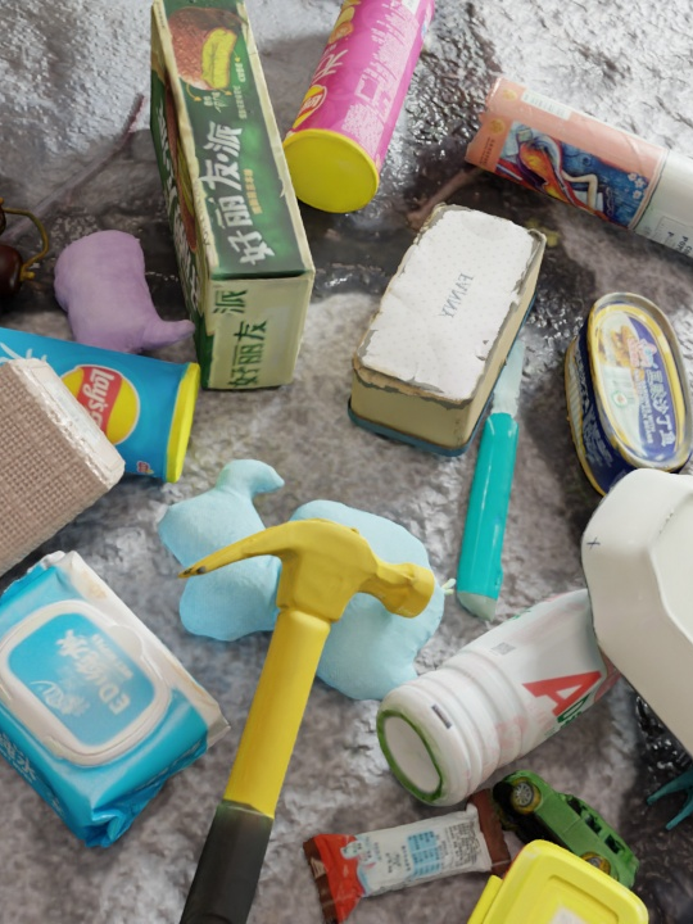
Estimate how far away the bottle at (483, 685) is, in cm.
66.7
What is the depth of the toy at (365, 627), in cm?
66.7
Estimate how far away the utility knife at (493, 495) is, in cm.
76.2
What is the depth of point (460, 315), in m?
0.746
